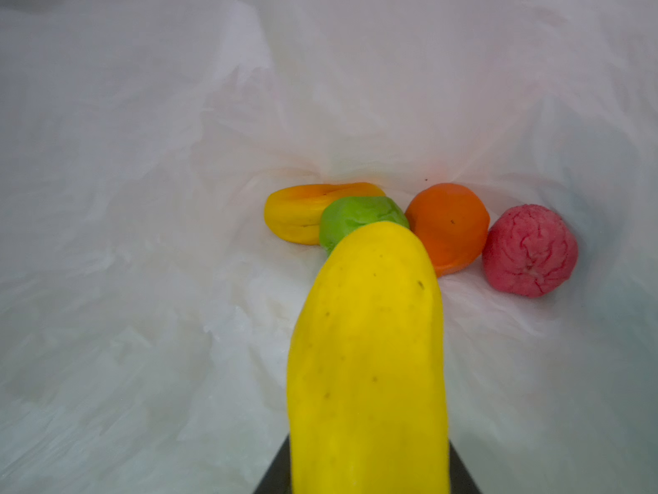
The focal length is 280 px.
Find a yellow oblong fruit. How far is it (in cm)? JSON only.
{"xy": [367, 361], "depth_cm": 7.1}
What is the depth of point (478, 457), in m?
0.069
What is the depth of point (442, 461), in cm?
6.7
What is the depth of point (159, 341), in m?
0.214
